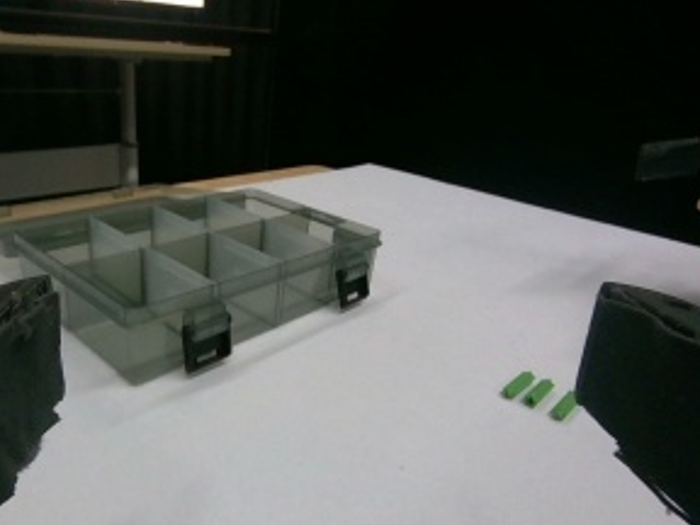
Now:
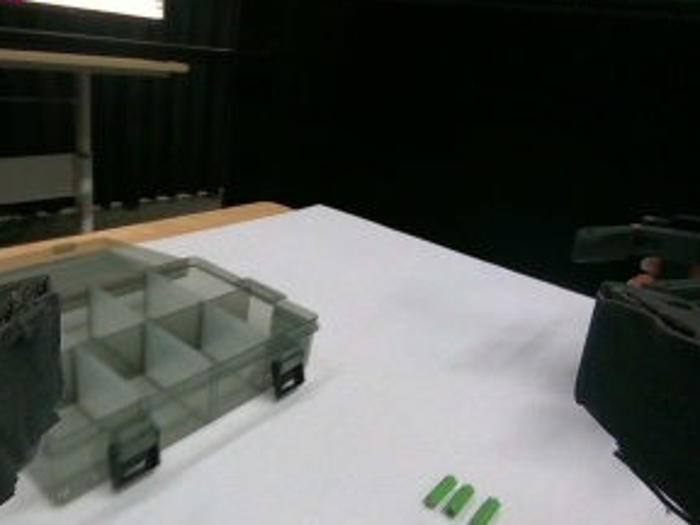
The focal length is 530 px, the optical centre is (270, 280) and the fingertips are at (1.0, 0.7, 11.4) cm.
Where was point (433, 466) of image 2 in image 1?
[507, 366]
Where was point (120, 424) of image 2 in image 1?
[193, 305]
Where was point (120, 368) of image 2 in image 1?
[187, 265]
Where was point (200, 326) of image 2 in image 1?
[262, 239]
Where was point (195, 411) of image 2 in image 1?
[261, 317]
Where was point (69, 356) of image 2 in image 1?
[137, 257]
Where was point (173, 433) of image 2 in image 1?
[241, 333]
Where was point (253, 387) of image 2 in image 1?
[318, 300]
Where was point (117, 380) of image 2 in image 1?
[186, 273]
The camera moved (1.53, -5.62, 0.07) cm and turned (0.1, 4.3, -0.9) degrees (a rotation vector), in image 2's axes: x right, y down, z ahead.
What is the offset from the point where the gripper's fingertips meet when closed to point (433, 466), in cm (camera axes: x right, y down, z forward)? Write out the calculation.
In image 1: (507, 366)
Lens distortion: small
Without the rotation = (507, 366) rotated by (-0.1, -4.3, 0.9) degrees = (459, 368)
Parallax in y = 368 − 466 = -98 px
Pixels from centre = 368 − 280 = 88 px
Depth = (focal length × move down − pixels from centre × move ahead) / parallax = (530 × (-5.62) − 88 × 0.07) / (-98) = (-2978.6 − 6.16) / (-98) = -2984.76 / (-98) = 30.5 cm
Right of the camera ≈ 9.5 cm
Down from the camera ≈ 10.8 cm
Offset = (right, down, depth) − fingertips = (9.5, 10.8, 30.5) − (1.0, 0.7, 11.4) = (8.5, 10.1, 19.1) cm
Between the fingers? no
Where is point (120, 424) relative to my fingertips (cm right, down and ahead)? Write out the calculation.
In image 1: (193, 305)
Lens distortion: small
Without the rotation = (193, 305) rotated by (-0.1, -4.3, 0.9) degrees = (151, 305)
Parallax in y = 305 − 424 = -119 px
Pixels from centre = 305 − 280 = 25 px
Depth = (focal length × move down − pixels from centre × move ahead) / parallax = (530 × (-5.62) − 25 × 0.07) / (-119) = (-2978.6 − 1.75) / (-119) = -2980.35 / (-119) = 25.0 cm
Right of the camera = (x − centre x) × depth / focal length = (120 − 270) × 25.0 / 530 = -7.1 cm
Down from the camera = (y − centre y) × depth / focal length = (424 − 280) × 25.0 / 530 = 6.8 cm
Offset = (right, down, depth) − fingertips = (-7.1, 6.8, 25.0) − (1.0, 0.7, 11.4) = (-8.1, 6.1, 13.6) cm
Between the fingers? no
